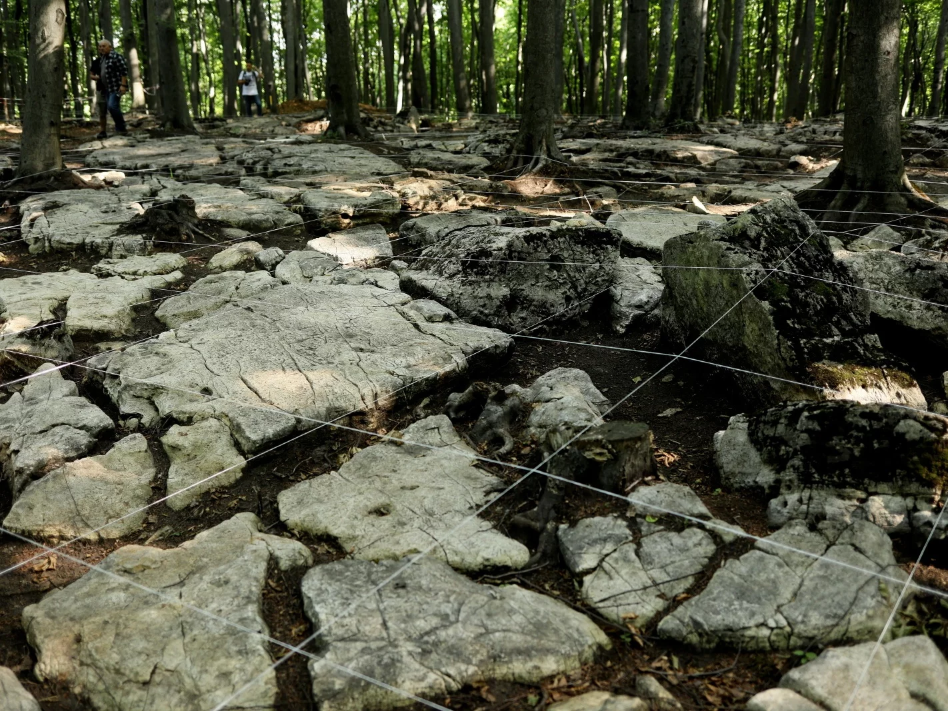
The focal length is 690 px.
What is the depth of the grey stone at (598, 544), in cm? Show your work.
Opposite edges: (560, 551), (631, 532)
Actual size ≈ 29.3 cm
Size in pixels = √((631 - 560)² + (551 - 532)²) = 73 px
Depth = focal length · actual size / size in pixels = 690 · 29.3 / 73 = 276.9 cm
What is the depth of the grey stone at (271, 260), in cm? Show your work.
Opposite edges: (253, 256), (284, 256)
Actual size ≈ 27.9 cm
Size in pixels = 284 - 253 = 31 px
Depth = focal length · actual size / size in pixels = 690 · 27.9 / 31 = 621.0 cm
